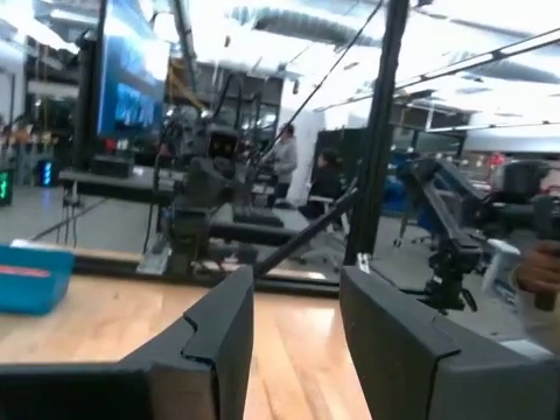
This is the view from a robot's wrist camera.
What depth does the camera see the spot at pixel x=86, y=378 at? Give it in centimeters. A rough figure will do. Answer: 3 centimeters.
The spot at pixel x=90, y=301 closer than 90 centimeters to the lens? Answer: Yes.
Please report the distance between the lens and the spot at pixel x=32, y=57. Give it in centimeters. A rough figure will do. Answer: 433 centimeters.
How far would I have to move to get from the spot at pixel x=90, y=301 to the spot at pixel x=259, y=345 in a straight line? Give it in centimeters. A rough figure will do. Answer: 29 centimeters.
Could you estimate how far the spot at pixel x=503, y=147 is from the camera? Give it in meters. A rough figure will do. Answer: 4.87 meters.
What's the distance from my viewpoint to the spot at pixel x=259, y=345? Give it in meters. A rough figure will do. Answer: 0.56 meters.
